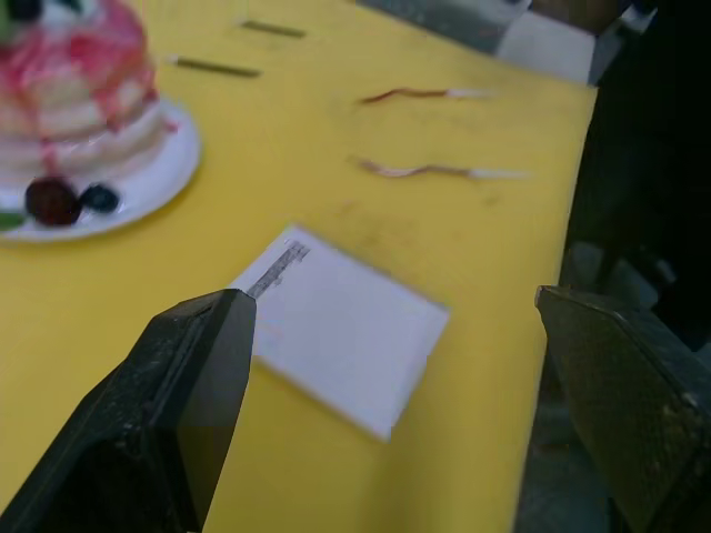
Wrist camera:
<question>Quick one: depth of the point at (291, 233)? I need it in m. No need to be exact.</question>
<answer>0.22</answer>
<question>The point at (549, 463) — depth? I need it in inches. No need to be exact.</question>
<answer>7</answer>
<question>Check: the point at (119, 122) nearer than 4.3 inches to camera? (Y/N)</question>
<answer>N.</answer>
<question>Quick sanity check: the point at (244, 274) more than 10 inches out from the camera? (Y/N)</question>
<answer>N.</answer>
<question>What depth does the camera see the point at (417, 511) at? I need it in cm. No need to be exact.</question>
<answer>15</answer>
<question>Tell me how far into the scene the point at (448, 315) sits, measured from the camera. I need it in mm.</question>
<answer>208</answer>
